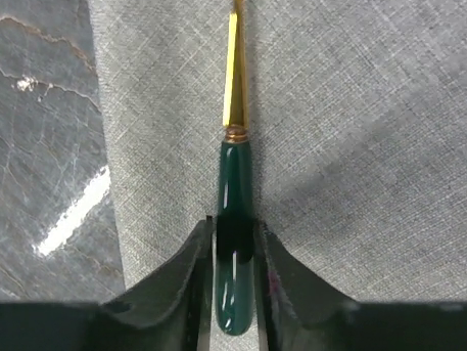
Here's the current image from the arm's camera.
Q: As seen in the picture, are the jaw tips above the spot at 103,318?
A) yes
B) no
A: A
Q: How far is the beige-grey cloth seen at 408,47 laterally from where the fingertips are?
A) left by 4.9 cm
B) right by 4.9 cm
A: B
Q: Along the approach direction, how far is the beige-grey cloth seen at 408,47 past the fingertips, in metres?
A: 0.018 m
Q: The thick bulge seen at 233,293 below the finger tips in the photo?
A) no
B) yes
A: B
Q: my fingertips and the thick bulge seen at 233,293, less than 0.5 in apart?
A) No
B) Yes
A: A
